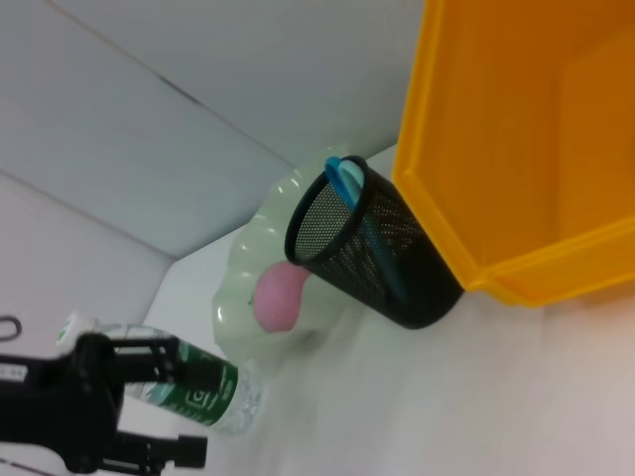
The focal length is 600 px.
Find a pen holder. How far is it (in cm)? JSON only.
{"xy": [371, 250], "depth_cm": 37.4}
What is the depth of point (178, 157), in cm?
73.7
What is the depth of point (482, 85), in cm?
36.7
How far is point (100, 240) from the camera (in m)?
0.96
